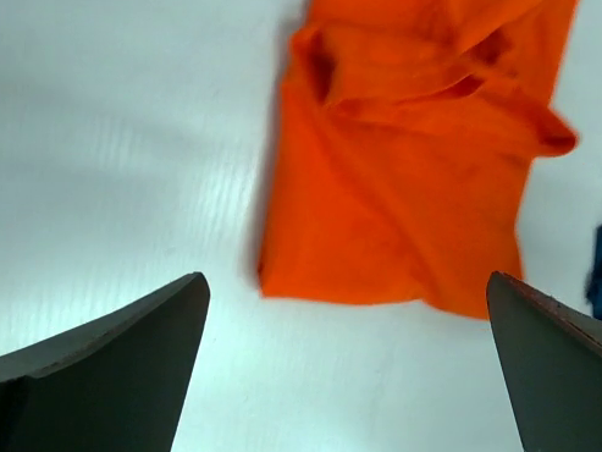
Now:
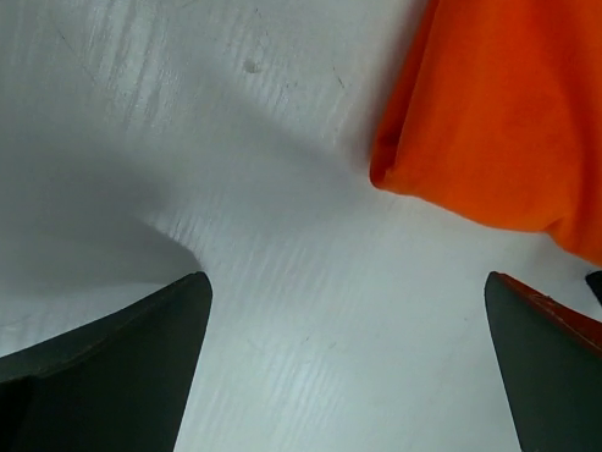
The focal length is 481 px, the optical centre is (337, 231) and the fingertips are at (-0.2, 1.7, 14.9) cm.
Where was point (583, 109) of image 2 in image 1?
[397, 223]
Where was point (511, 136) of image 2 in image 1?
[348, 250]
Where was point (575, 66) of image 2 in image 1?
[381, 200]
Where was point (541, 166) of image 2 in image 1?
[380, 262]
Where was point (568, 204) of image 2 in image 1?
[415, 280]
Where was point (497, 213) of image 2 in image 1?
[361, 296]
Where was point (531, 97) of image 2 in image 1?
[356, 224]
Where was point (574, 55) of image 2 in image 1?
[377, 194]
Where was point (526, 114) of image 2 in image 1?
[357, 234]
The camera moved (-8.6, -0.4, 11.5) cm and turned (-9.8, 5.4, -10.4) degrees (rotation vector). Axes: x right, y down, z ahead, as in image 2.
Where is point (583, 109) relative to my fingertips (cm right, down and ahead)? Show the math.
Match in image 1: (397, 223)
Lens distortion: small
Corrected for the turn = (397, 223) rotated by (9.8, -5.4, 10.4) degrees = (360, 147)
Shift in x = 360 − 583 = -223 px
Pixels from centre = 360 − 337 = 23 px
Depth = (focal length × move right − pixels from centre × move ahead) ÷ shift = (481 × (-8.6) − 23 × 11.5) ÷ (-223) = (-4136.6 − 264.5) ÷ (-223) = -4401.1 ÷ (-223) = 19.7 cm
Right of the camera ≈ 10.3 cm
Down from the camera ≈ -5.1 cm
From the fingertips = (right, down, depth) − fingertips = (10.3, -5.1, 19.7) − (-0.2, 1.7, 14.9) = (10.5, -6.8, 4.8) cm
Between the fingers? no
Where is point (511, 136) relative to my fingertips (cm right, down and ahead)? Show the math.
Match in image 1: (348, 250)
Lens distortion: small
Corrected for the turn = (348, 250) rotated by (9.8, -5.4, 10.4) degrees = (307, 165)
Shift in x = 307 − 511 = -204 px
Pixels from centre = 307 − 337 = -30 px
Depth = (focal length × move right − pixels from centre × move ahead) ÷ shift = (481 × (-8.6) − (-30) × 11.5) ÷ (-204) = (-4136.6 − (-345)) ÷ (-204) = -3791.6 ÷ (-204) = 18.6 cm
Right of the camera = (x − centre x) × depth ÷ focal length = (511 − 337) × 18.6 ÷ 481 = 6.7 cm
Down from the camera = (y − centre y) × depth ÷ focal length = (136 − 231) × 18.6 ÷ 481 = -3.7 cm
From the fingertips = (right, down, depth) − fingertips = (6.7, -3.7, 18.6) − (-0.2, 1.7, 14.9) = (6.9, -5.4, 3.7) cm
Between the fingers? no
